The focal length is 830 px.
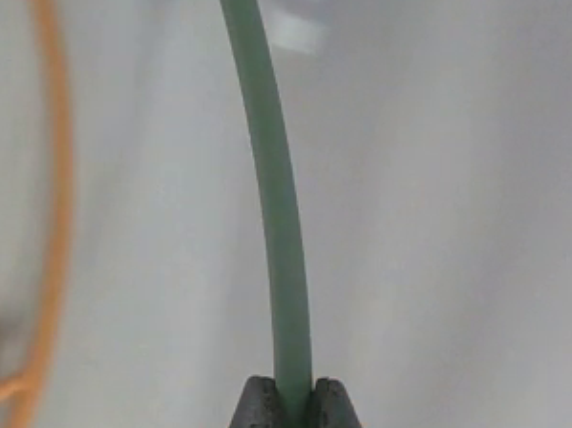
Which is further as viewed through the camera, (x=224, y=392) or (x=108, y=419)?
(x=224, y=392)

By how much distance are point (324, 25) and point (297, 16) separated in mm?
40

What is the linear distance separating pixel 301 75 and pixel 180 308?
12.4 cm

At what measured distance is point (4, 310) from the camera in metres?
0.304

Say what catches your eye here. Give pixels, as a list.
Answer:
- thin orange hanger (60, 128)
- thin green hanger (259, 128)

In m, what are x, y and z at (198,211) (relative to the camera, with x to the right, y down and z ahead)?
(-0.037, -0.001, 0.352)

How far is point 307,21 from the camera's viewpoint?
36.6 cm

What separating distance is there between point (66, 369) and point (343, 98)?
183 mm

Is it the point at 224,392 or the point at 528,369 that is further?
the point at 528,369

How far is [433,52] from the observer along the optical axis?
1.439 ft

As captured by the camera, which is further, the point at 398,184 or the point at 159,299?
the point at 398,184

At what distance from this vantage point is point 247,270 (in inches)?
14.24

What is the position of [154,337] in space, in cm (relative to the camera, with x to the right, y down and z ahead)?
(-5.3, 5.0, 33.4)

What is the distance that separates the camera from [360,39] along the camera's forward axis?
16.24 inches

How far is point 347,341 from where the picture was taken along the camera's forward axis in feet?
1.263

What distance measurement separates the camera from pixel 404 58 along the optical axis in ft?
1.401

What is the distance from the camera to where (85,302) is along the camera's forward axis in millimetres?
321

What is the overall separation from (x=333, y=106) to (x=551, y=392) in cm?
20.8
